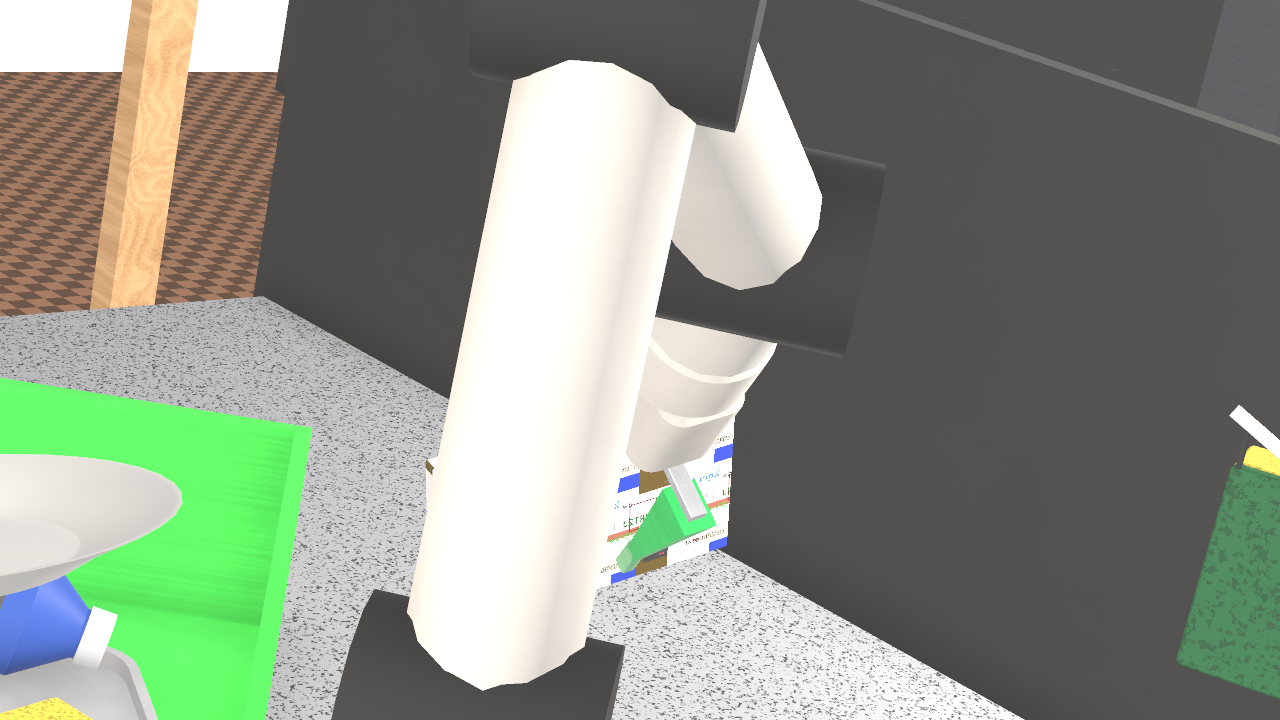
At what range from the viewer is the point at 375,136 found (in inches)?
73.06

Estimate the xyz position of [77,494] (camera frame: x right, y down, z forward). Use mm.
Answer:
(-275, 66, 1234)

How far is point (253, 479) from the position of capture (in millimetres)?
1364

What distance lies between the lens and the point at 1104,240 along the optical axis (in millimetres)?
1417

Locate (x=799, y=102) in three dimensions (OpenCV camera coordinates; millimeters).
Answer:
(99, -160, 1566)

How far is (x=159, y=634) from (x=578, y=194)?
58.3 cm

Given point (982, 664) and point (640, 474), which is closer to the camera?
point (640, 474)

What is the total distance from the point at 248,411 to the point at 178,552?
0.350m

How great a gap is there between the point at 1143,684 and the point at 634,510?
1.020 ft

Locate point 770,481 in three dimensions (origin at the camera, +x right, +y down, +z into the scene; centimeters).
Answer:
(8.3, 7.8, 160.9)

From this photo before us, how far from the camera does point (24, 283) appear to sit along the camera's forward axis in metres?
4.722

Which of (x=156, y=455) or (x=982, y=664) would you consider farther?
(x=982, y=664)

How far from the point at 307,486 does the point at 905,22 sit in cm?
47.8

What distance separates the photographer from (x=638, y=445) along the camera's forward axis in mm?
1231

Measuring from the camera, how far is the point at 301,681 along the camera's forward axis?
1345 millimetres

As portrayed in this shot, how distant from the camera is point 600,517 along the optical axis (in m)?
0.905

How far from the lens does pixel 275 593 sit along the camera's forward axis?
1153 mm

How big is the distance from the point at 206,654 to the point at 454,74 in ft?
1.901

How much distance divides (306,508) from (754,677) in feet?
1.016

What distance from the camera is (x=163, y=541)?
4.502 feet
